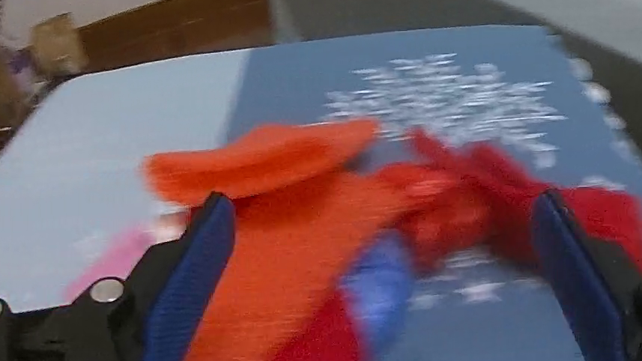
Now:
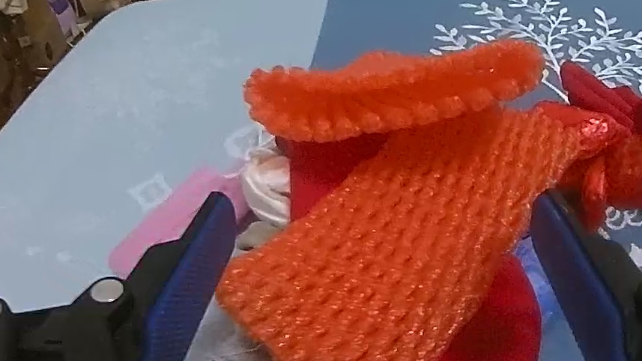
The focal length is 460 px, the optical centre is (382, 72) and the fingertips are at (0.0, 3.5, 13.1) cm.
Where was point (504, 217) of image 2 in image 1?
[333, 260]
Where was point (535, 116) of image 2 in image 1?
[371, 179]
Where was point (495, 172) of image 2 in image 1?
[328, 226]
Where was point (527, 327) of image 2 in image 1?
[347, 341]
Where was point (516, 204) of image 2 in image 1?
[343, 250]
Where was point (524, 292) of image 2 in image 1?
[346, 316]
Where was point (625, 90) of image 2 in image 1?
[484, 145]
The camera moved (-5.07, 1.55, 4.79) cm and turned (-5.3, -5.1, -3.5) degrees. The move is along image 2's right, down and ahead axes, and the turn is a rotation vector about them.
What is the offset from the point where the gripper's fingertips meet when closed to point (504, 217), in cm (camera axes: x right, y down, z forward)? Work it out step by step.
In image 1: (333, 260)
Lens distortion: too large to triangulate
Estimated depth ≈ 13.4 cm
Right of the camera ≈ 3.8 cm
Down from the camera ≈ 4.5 cm
Offset = (right, down, depth) − fingertips = (3.8, 4.5, 13.4) − (0.0, 3.5, 13.1) = (3.8, 1.0, 0.3) cm
Would closing now pinch that exact spot? maybe
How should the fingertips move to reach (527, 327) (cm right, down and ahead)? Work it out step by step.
In image 1: (347, 341)
Lens distortion: too large to triangulate
Estimated depth ≈ 12.0 cm
Right of the camera ≈ 4.4 cm
Down from the camera ≈ 7.8 cm
Offset = (right, down, depth) − fingertips = (4.4, 7.8, 12.0) − (0.0, 3.5, 13.1) = (4.4, 4.3, -1.1) cm
Would closing now pinch that exact spot? no
